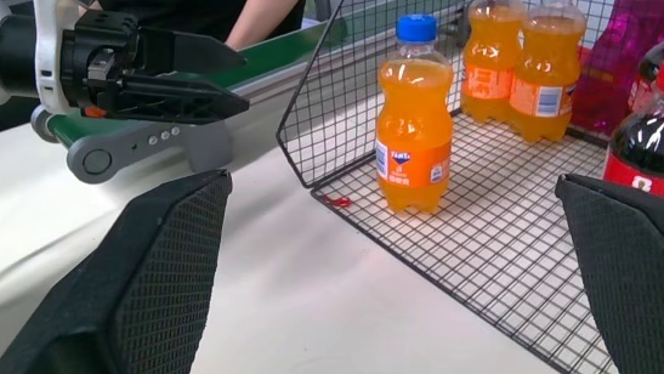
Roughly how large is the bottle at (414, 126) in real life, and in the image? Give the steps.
True size ≈ 15.0 cm
Edges: (412, 207), (417, 16)
Size in the image = √((417 − 412)² + (207 − 16)²) = 191 px
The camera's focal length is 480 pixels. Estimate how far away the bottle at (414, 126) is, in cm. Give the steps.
Distance from the camera = focal length × true size ÷ size in the image = 480 × 15.0 ÷ 191 = 37.7 cm
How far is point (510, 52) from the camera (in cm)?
47.3
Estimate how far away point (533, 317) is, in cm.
31.2
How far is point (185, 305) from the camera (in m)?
0.077
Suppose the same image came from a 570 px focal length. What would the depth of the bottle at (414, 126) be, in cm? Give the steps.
Distance from the camera = focal length × true size ÷ size in the image = 570 × 15.0 ÷ 191 = 44.8 cm
